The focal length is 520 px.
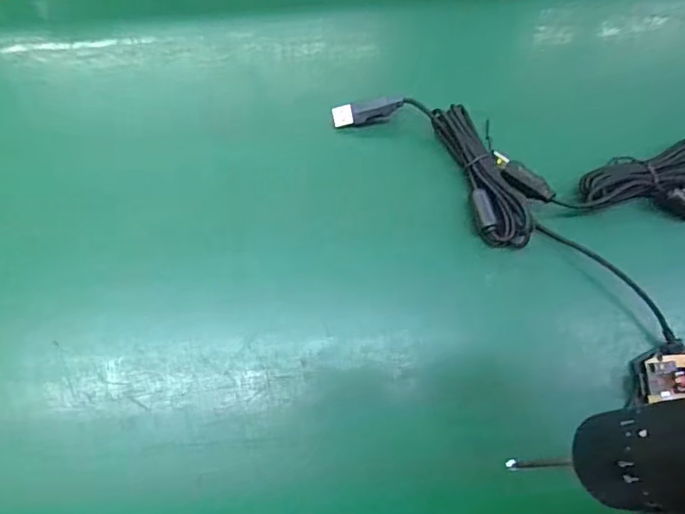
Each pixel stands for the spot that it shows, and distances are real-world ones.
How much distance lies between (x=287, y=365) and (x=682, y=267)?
1.056ft

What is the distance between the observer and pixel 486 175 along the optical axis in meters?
0.352

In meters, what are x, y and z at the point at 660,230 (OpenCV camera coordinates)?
(0.253, -0.020, 0.442)

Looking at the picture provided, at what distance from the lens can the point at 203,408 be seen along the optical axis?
316mm

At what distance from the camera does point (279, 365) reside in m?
0.325

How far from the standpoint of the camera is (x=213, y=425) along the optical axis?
314mm

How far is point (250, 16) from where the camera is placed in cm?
38.9

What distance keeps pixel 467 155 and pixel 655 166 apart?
123 mm

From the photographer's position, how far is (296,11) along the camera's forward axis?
39.1 centimetres

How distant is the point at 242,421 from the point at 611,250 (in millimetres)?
362

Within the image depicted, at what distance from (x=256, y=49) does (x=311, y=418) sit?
0.263 metres

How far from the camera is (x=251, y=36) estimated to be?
386 millimetres

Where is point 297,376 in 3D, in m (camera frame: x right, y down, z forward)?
(-0.030, 0.076, 0.324)

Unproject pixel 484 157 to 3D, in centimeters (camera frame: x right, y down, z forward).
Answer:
(9.1, -6.4, 35.4)

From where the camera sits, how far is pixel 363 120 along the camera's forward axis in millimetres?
363

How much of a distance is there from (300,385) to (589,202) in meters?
0.217

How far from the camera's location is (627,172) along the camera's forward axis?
35.3cm

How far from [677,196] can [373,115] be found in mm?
201
